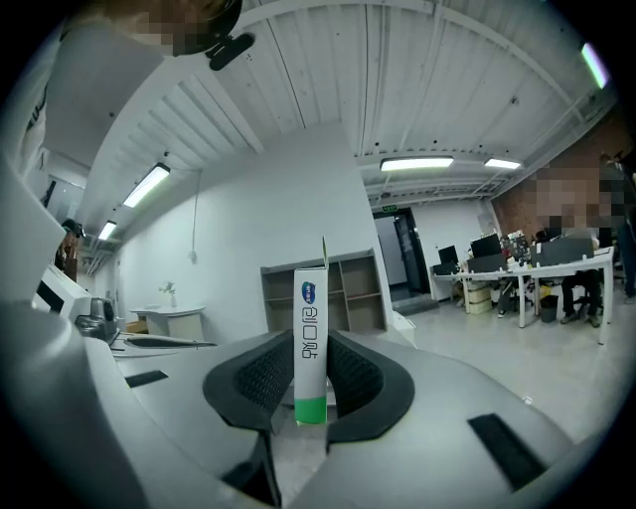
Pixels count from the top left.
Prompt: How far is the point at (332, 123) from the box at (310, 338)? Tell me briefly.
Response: Approximately 1.72 m.

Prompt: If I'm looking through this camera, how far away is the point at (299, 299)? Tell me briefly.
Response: Somewhere near 0.10 m.

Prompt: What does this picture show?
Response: A wide-angle view from a gripper in a white-walled office, with an item between its jaws and shelves, desks and monitors in the background.

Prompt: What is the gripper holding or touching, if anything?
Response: A slim white and green box

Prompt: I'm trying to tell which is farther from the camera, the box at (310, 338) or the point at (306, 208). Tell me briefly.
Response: The more distant is the point at (306, 208).

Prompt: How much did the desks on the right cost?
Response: Can't tell from the photo

